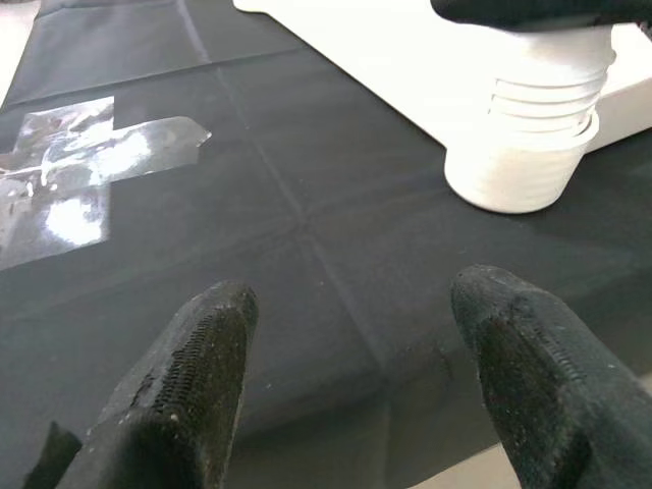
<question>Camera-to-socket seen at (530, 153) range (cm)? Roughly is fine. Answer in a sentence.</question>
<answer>The socket seen at (530, 153) sits about 18 cm away.</answer>
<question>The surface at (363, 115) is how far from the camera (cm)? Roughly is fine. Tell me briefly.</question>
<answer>Maybe 28 cm.</answer>
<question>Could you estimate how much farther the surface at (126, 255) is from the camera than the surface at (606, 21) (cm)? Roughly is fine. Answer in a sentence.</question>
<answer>The surface at (126, 255) is farther by 6 cm.</answer>
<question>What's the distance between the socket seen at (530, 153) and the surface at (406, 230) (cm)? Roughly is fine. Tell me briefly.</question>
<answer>Looks like 6 cm.</answer>
